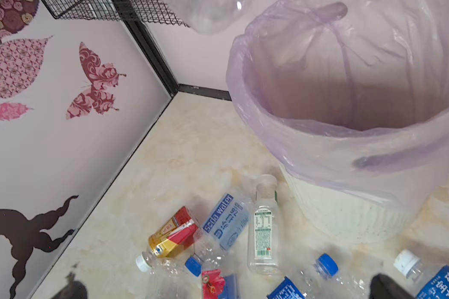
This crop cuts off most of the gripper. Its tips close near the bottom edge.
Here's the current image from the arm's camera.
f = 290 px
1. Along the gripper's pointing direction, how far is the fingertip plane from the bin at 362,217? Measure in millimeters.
231
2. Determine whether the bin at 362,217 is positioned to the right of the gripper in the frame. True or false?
true
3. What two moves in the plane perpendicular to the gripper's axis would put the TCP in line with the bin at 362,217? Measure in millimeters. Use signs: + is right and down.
(184, 186)
